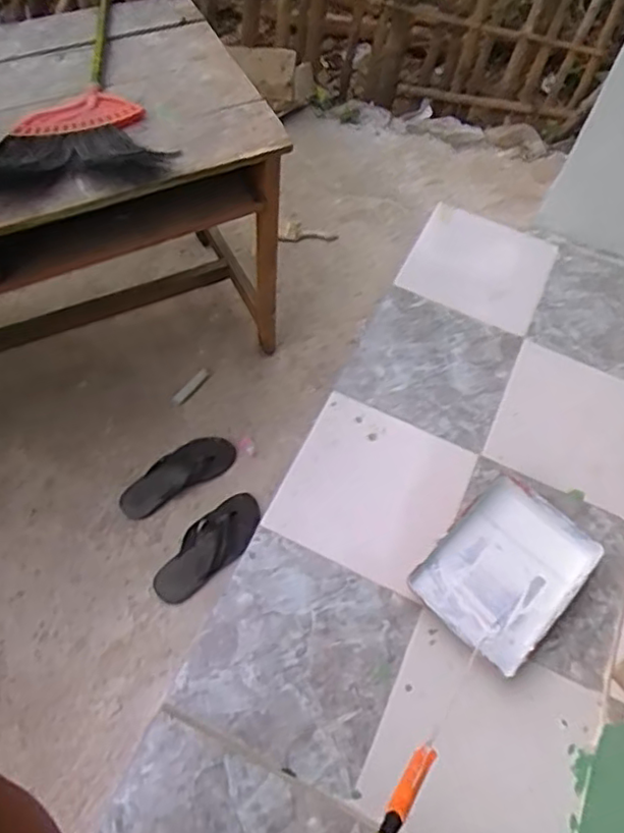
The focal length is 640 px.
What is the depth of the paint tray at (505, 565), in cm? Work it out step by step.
Edge pixels: (559, 509), (455, 636)
Actual size ≈ 35.8 cm
Size in pixels = sqrt((559 - 455)^2 + (636 - 509)^2) = 164 px
Depth = focal length * actual size / size in pixels = 640 * 35.8 / 164 = 139.7 cm
